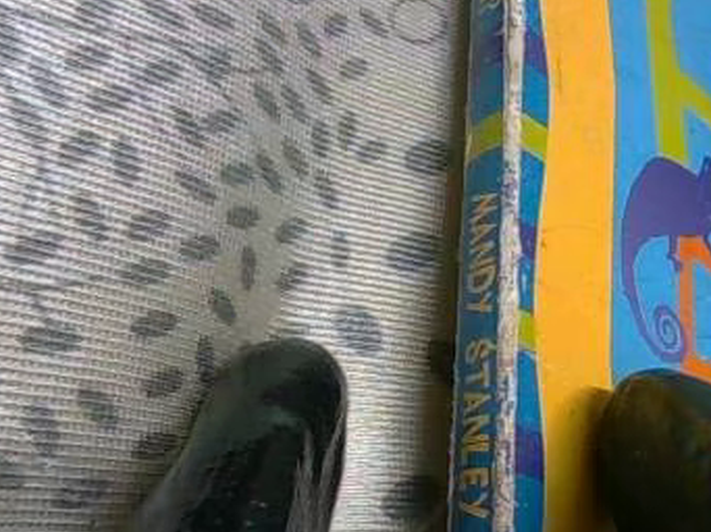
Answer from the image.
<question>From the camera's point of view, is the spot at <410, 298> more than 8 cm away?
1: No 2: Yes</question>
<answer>2</answer>
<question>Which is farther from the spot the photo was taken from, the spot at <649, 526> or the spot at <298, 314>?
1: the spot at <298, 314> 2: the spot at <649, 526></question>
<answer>1</answer>
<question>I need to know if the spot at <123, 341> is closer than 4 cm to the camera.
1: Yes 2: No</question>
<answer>2</answer>
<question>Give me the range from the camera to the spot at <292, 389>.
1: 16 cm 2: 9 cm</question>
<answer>2</answer>
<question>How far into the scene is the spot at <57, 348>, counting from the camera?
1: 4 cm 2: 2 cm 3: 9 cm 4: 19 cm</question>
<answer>3</answer>
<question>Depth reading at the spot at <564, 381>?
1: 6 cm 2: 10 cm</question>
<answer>2</answer>
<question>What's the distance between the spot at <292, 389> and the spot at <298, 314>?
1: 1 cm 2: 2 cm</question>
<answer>2</answer>
